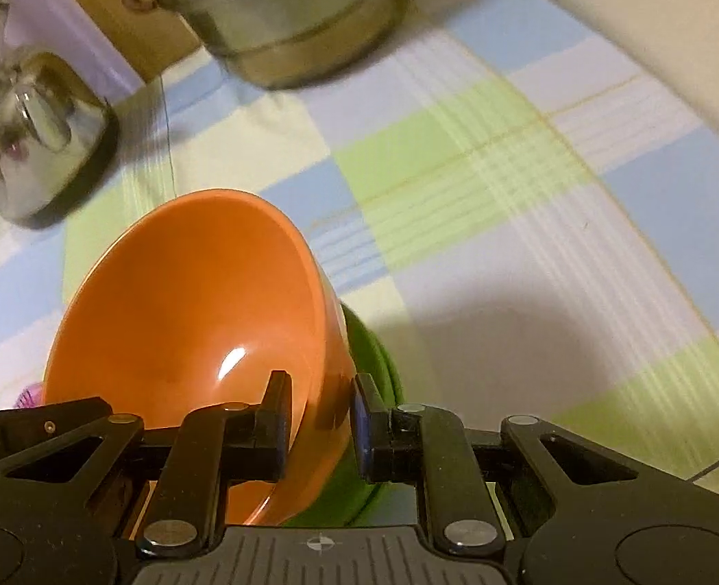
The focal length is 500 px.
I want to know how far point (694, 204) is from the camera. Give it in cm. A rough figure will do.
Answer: It's about 32 cm away.
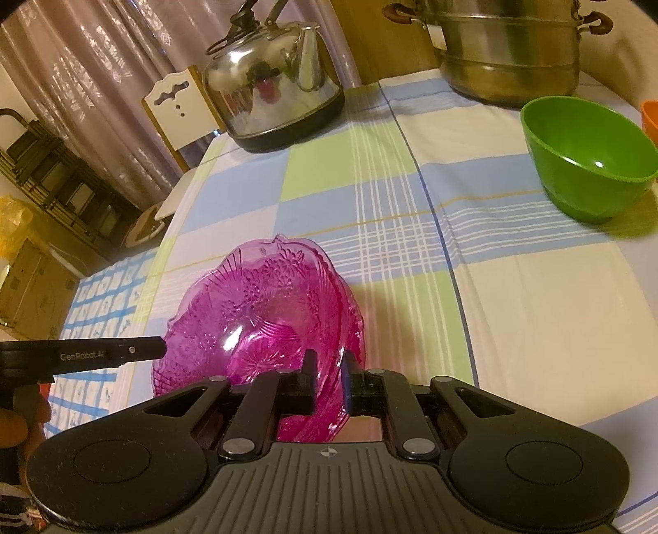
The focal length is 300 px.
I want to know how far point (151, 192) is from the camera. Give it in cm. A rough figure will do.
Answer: It's about 182 cm away.
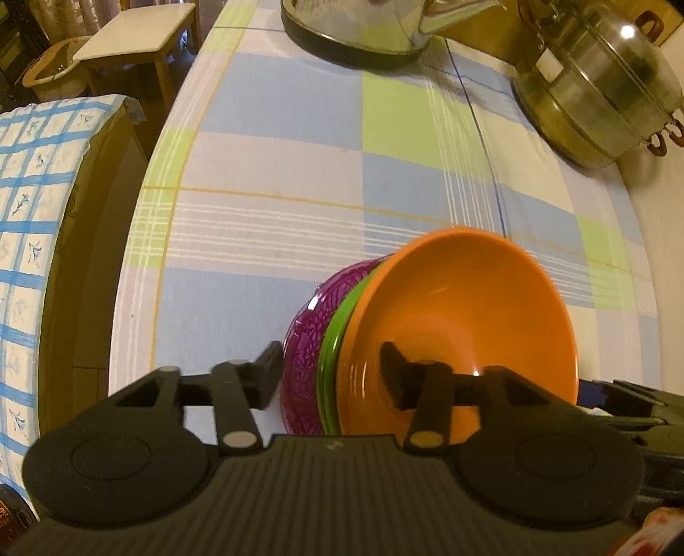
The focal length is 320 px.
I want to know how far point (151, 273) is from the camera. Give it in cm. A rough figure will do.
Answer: It's about 24 cm away.
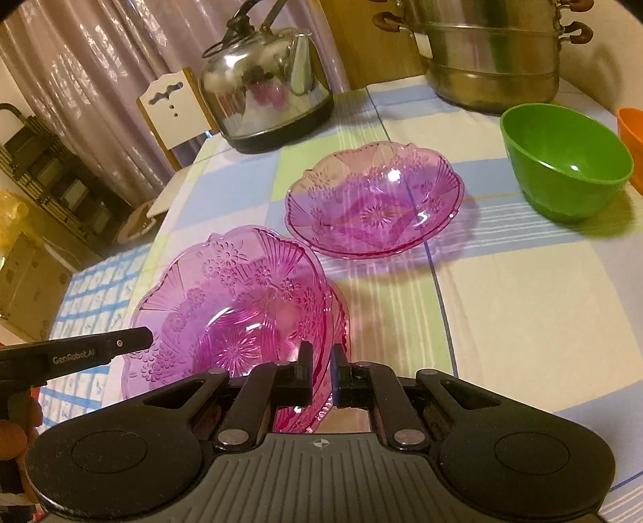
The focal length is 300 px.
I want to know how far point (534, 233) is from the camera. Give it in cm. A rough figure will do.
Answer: It's about 24 cm away.
